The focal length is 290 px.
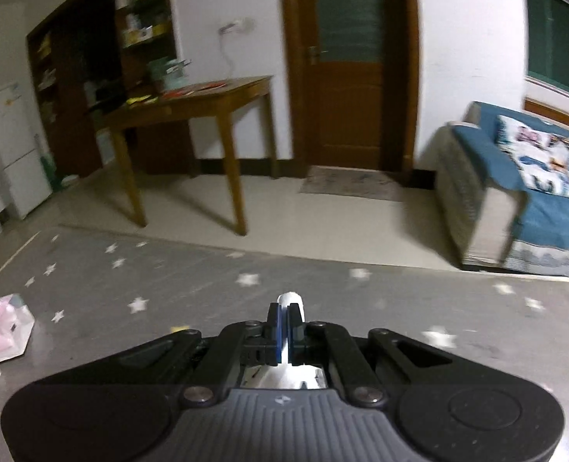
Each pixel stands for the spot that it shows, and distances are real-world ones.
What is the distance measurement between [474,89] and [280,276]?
1827 mm

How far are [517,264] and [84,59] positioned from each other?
4.012 meters

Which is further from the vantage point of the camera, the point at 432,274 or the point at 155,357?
the point at 432,274

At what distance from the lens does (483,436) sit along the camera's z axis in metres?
0.034

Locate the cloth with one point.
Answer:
(292, 300)

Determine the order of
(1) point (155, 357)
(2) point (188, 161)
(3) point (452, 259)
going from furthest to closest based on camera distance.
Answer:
(2) point (188, 161), (3) point (452, 259), (1) point (155, 357)

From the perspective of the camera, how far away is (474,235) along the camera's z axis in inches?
41.70

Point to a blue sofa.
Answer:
[554,218]

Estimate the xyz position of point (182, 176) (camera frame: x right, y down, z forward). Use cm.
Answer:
(-87.3, -47.2, 232.5)

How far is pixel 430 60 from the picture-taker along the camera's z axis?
1.350m

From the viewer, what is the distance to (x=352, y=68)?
1720 millimetres

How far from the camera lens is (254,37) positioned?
1548mm

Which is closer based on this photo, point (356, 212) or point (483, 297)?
point (483, 297)

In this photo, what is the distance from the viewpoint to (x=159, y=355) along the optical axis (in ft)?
0.235

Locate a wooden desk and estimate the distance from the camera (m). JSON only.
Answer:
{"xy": [197, 103], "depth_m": 1.145}

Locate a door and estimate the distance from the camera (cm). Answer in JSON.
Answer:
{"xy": [350, 68], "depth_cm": 172.3}

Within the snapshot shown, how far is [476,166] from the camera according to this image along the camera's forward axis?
1.038 m

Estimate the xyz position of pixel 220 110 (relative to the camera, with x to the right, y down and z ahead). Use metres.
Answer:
(-0.274, -0.521, 1.144)

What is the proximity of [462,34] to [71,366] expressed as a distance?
6.879 ft

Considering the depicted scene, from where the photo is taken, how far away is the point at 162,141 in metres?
2.182

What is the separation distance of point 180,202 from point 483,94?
2.181 metres
